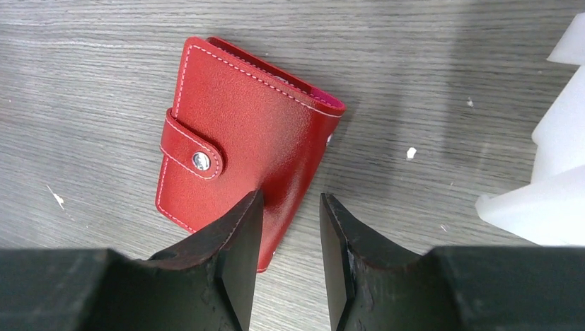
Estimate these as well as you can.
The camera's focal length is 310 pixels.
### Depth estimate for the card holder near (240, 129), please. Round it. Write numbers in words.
Fourteen centimetres

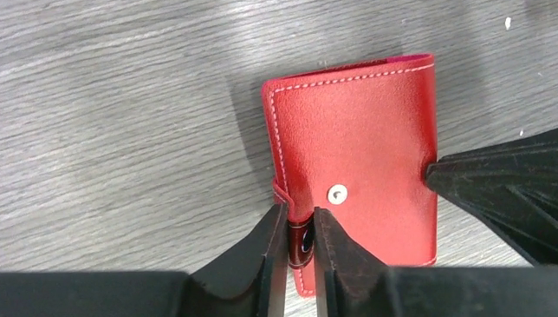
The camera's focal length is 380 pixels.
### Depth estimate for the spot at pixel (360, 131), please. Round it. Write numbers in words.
Sixteen centimetres

